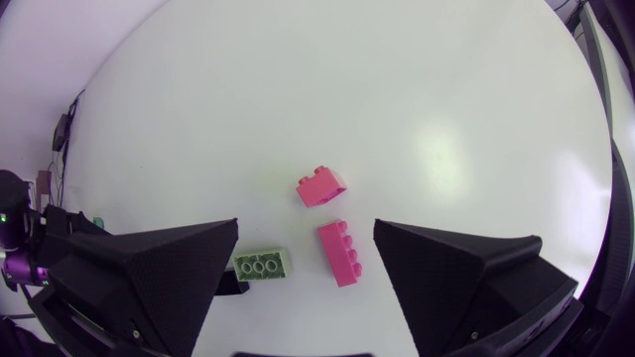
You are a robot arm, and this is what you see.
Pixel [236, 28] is 0.000 meters above the tabletop.
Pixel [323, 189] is 0.063 meters above the tabletop.
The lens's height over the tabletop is 0.236 meters.
